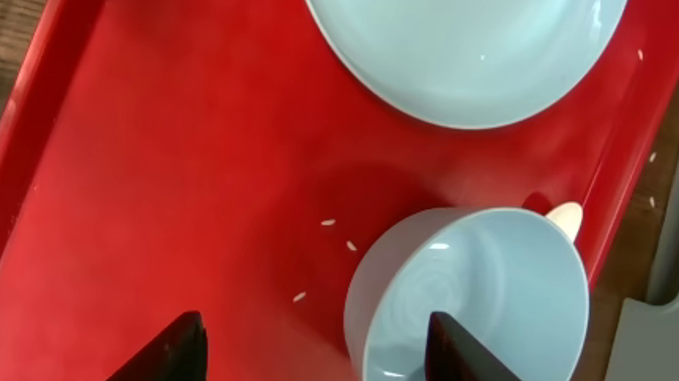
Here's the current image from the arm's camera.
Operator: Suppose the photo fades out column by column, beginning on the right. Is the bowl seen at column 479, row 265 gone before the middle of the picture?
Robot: yes
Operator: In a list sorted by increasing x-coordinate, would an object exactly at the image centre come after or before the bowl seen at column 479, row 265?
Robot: before
